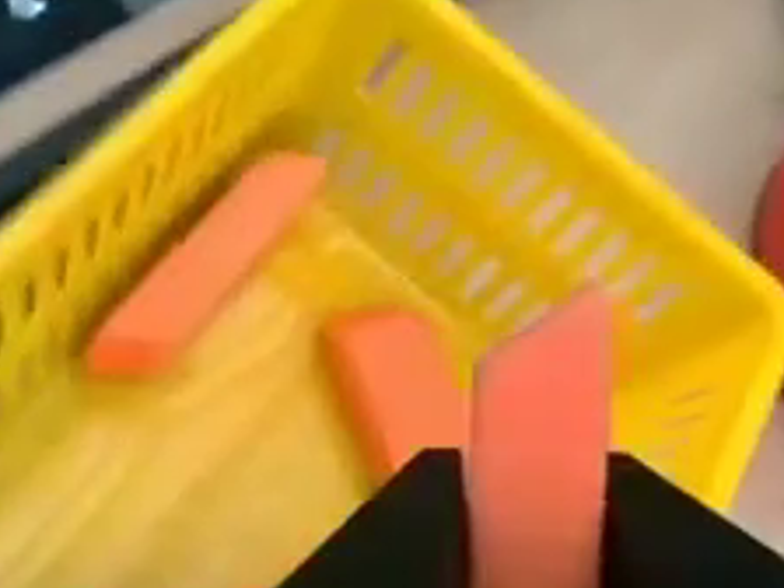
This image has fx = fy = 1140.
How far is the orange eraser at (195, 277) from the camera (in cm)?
22.3
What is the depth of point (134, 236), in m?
0.20
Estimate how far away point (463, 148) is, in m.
0.22
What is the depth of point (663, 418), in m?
0.22
